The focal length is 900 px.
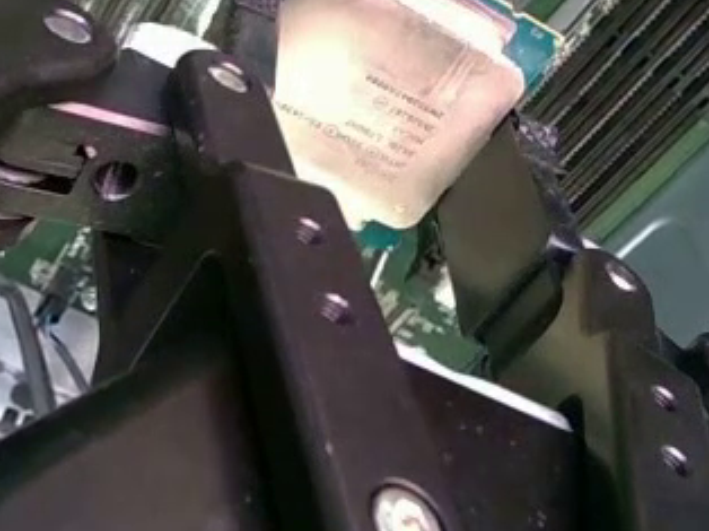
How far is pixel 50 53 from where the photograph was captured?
95 mm

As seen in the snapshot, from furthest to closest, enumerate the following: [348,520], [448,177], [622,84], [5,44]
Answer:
[622,84], [448,177], [5,44], [348,520]

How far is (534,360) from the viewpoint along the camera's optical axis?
0.119 m

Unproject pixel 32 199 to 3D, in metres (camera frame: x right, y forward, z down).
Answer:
(-0.036, 0.099, -0.007)

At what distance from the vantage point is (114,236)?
109 millimetres

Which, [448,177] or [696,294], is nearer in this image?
[448,177]

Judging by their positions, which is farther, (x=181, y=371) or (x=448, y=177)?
(x=448, y=177)

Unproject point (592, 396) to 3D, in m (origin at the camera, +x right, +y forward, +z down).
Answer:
(0.025, 0.099, 0.014)

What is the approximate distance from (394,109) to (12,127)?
0.070 metres

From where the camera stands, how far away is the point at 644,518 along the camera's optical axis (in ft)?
0.261

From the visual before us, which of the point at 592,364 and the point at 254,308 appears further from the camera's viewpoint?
the point at 592,364

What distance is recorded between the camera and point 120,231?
4.24 inches

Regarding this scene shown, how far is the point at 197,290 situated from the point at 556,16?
151mm

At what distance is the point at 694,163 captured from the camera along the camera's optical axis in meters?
0.238

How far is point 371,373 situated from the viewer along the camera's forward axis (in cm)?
7.5

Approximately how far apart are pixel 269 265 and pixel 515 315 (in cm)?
6.1

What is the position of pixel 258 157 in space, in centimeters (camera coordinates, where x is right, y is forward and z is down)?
(-1.0, 9.7, -1.2)

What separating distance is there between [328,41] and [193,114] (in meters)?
0.046

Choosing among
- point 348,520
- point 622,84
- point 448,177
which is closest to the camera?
point 348,520

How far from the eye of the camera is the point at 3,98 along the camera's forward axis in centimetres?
8.7

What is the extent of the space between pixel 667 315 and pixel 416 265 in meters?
0.064

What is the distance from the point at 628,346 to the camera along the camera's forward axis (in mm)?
104

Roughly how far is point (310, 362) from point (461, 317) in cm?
7.3
